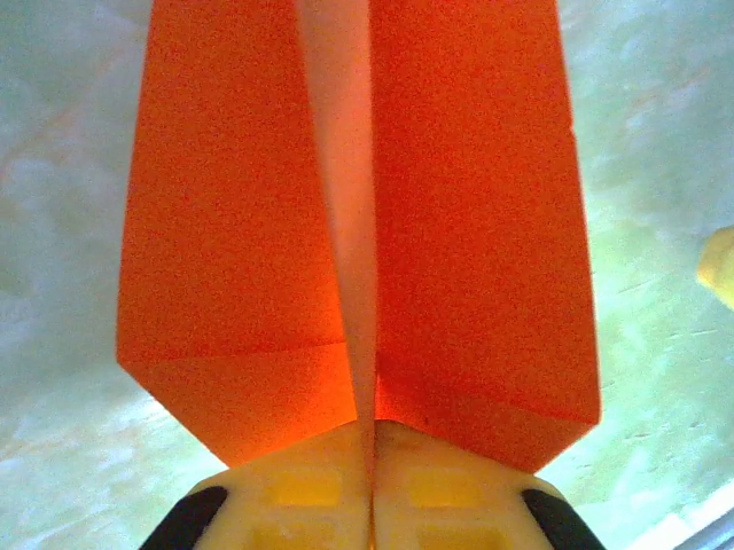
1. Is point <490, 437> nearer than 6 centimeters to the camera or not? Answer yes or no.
no
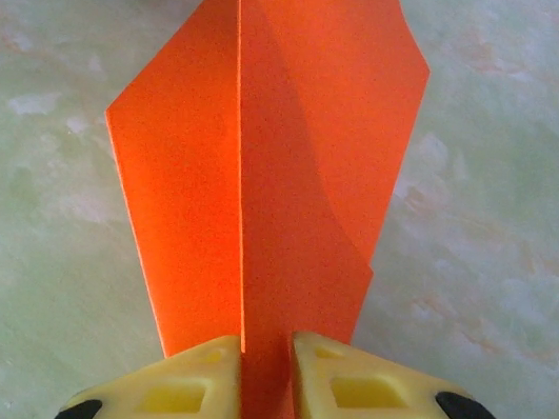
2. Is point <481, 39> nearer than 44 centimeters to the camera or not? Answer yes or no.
yes
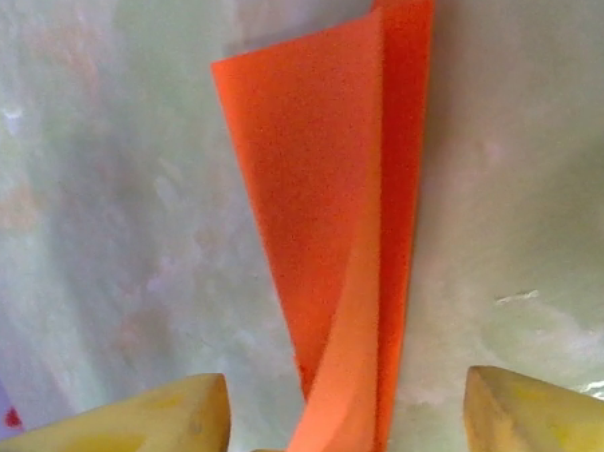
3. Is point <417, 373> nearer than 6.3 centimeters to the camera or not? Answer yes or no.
no
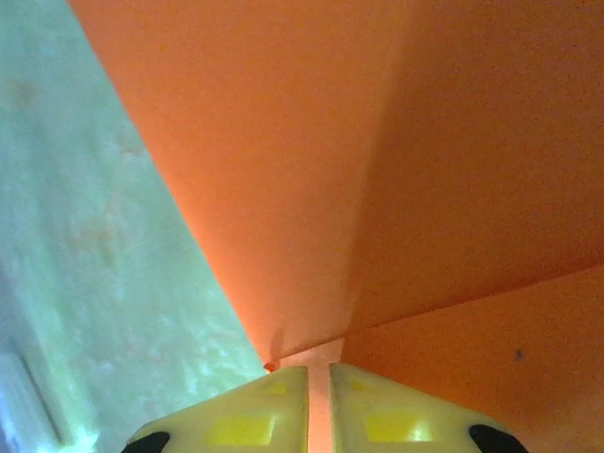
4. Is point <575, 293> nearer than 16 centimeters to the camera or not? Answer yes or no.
yes
